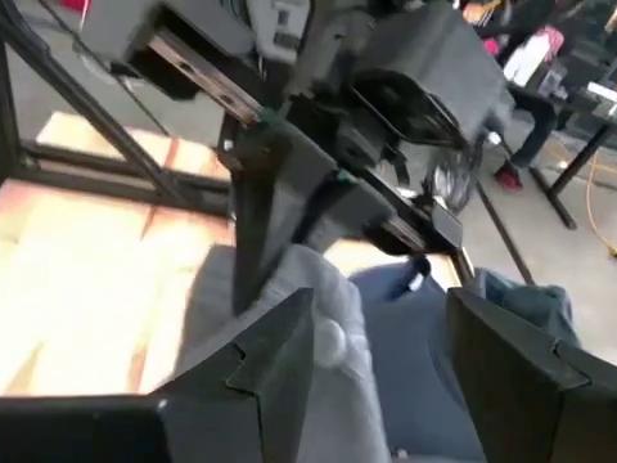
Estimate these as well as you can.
The camera's distance to the spot at (x=414, y=95) comes out to 0.160 m.
The camera sees the spot at (x=255, y=210) at a depth of 0.187 m.
The camera's distance to the spot at (x=546, y=154) comes out to 3.481 m.
The spot at (x=507, y=73) lies at roughly 2.162 m from the camera.
The spot at (x=8, y=75) has a depth from the camera of 0.530 m.
The photo places the spot at (x=597, y=241) at a depth of 2.806 m.
The camera is separated from the spot at (x=100, y=246) by 0.581 m.
